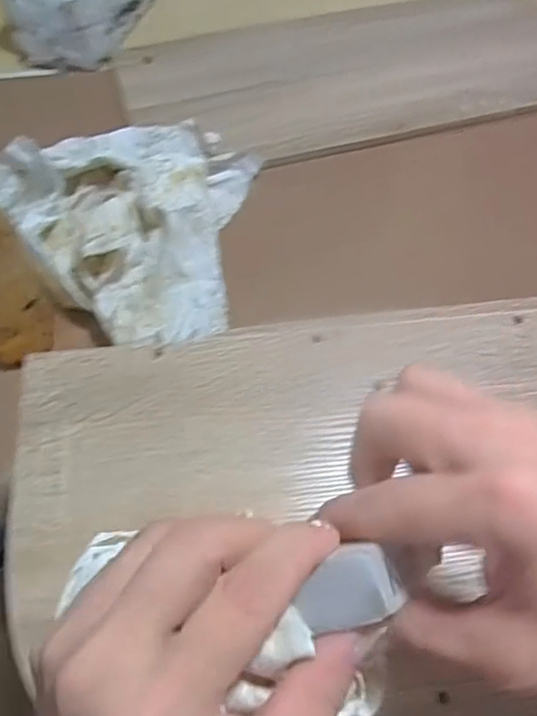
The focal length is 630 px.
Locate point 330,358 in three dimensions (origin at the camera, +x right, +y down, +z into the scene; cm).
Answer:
(3.8, 0.0, 37.8)

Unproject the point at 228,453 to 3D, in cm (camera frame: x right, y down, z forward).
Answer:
(-2.2, 5.2, 34.8)

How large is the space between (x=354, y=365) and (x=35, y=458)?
0.187 metres

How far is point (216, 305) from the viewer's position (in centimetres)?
61.0

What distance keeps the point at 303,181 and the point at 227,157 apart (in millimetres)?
147

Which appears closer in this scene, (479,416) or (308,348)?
(479,416)

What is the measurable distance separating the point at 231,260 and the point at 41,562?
522mm

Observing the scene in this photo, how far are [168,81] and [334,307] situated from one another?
0.352 m

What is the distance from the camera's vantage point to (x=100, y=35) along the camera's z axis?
748 millimetres

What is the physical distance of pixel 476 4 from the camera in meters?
0.831

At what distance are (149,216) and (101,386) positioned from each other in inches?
10.30

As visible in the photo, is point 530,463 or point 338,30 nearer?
point 530,463

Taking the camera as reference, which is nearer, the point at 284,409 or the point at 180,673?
the point at 180,673

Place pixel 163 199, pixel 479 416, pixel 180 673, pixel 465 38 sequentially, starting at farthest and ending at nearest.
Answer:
1. pixel 465 38
2. pixel 163 199
3. pixel 479 416
4. pixel 180 673

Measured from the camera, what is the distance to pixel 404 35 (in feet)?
2.696

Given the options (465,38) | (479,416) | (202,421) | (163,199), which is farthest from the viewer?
(465,38)

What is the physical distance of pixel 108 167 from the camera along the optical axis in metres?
0.637

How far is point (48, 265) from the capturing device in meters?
0.580

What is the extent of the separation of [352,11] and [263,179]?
28.9cm

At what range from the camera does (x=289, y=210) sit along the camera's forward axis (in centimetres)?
79.1

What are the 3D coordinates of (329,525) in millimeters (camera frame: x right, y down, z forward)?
(21, 57, 215)

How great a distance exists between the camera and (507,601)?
0.185 meters

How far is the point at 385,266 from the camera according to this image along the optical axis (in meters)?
0.815
